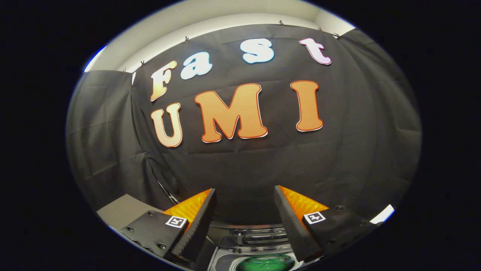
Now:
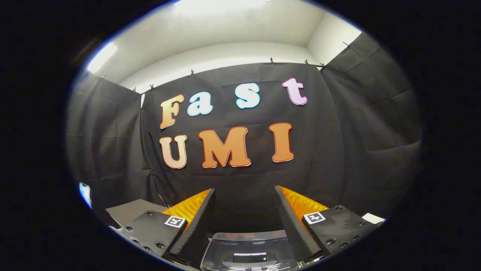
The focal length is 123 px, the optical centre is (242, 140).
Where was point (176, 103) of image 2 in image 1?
[167, 70]
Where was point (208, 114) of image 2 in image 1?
[206, 74]
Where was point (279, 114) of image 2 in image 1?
[300, 71]
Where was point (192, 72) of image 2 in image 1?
[187, 38]
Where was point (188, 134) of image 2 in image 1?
[181, 101]
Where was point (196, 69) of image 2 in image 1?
[191, 36]
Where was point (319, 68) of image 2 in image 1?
[335, 37]
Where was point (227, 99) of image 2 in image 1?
[230, 55]
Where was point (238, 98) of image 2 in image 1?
[245, 53]
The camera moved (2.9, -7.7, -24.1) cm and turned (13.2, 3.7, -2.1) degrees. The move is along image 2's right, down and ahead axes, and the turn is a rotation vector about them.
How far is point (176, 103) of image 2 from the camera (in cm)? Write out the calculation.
In image 1: (167, 70)
Lens distortion: too large to triangulate
Estimated depth ≈ 100.7 cm
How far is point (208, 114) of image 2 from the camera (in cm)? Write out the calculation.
In image 1: (206, 74)
Lens distortion: too large to triangulate
Estimated depth ≈ 95.4 cm
